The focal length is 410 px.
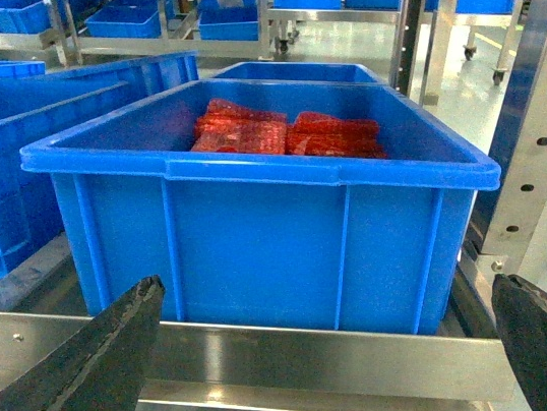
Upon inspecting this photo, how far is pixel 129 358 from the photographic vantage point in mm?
84

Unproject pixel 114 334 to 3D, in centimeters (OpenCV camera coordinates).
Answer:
(-3.0, 2.4, 7.8)

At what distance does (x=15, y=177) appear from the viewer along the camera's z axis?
439mm

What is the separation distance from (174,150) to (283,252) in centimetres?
32.7

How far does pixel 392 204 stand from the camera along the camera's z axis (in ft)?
0.972

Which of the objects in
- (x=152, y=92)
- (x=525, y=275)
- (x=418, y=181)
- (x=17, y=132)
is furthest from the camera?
(x=152, y=92)

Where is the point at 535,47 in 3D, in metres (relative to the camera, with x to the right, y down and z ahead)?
(0.223, -0.135, 0.337)

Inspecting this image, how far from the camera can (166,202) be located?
0.308m

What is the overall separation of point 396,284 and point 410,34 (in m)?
0.781

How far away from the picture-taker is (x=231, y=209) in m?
0.311

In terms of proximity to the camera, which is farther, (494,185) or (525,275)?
(525,275)

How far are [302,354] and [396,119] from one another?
0.361 meters

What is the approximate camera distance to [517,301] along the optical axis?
0.291ft

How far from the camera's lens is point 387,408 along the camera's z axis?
1.220 feet

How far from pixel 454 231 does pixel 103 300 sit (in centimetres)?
29.4

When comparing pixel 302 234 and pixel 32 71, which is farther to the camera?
pixel 32 71

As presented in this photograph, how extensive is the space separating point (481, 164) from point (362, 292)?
13.5cm

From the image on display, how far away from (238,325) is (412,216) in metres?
0.176

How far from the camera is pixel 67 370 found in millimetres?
70

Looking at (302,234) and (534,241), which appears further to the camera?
(534,241)

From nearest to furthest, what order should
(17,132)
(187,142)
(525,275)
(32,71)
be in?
(17,132)
(525,275)
(187,142)
(32,71)

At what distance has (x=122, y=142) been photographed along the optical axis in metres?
0.430

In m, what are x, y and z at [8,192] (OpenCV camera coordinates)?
(-0.275, -0.013, 0.433)
